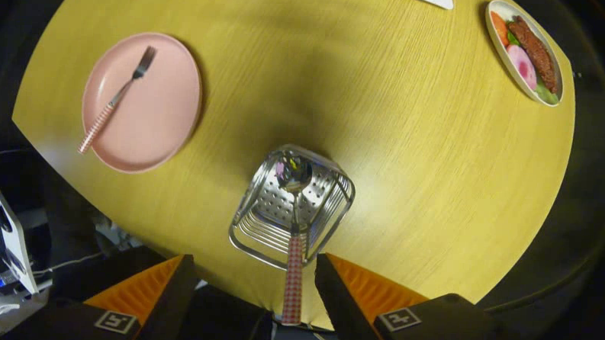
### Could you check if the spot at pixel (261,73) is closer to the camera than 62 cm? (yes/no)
yes

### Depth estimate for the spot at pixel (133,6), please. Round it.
24 cm

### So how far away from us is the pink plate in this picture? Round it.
27 cm

